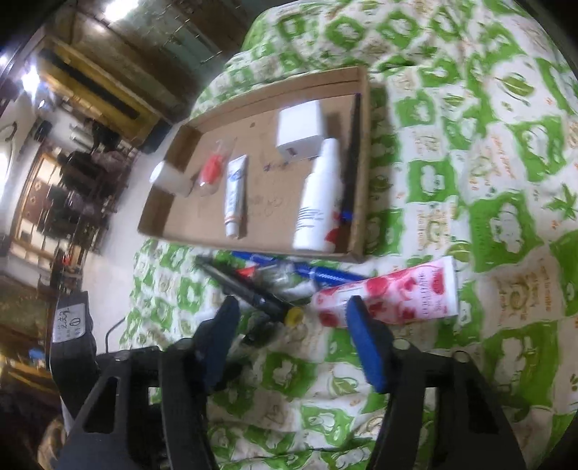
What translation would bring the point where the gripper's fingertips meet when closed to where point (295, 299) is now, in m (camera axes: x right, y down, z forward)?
(0.002, 0.005, 0.037)

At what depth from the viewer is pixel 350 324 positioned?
0.103 metres

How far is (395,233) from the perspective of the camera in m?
0.144

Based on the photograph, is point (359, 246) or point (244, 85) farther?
point (244, 85)

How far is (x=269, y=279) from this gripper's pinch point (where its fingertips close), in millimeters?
53

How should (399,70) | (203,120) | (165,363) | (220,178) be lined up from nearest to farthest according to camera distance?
1. (165,363)
2. (399,70)
3. (220,178)
4. (203,120)

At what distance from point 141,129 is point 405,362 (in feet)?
9.290

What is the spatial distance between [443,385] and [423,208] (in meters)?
0.117

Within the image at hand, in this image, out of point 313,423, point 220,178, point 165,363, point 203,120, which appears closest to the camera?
point 165,363

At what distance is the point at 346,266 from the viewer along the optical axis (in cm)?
15.8

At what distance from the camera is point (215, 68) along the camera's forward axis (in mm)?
1131

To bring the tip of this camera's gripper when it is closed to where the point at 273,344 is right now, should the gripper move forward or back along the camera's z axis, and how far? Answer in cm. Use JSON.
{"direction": "forward", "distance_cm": 3.4}

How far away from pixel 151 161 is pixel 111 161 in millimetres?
948

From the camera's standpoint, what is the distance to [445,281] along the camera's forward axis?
105 millimetres

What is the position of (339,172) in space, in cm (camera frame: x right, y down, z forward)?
(3.7, -5.6, 16.0)

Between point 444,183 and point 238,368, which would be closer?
point 444,183

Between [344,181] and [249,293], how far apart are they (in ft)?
0.365

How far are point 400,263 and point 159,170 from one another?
0.915 ft

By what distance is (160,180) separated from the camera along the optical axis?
23.8 cm

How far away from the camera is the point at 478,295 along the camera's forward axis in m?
0.082

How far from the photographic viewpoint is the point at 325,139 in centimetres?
17.2

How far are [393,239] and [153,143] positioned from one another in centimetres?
272.4

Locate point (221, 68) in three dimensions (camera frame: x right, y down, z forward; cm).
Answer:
(-47.9, -122.6, 112.1)

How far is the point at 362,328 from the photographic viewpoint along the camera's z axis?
0.088 metres

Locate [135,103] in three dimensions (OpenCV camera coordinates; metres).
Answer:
(-1.725, -1.567, 1.630)

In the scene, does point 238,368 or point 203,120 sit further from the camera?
point 203,120

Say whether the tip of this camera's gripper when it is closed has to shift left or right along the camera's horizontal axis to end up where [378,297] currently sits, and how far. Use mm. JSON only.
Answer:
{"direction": "right", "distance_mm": 51}
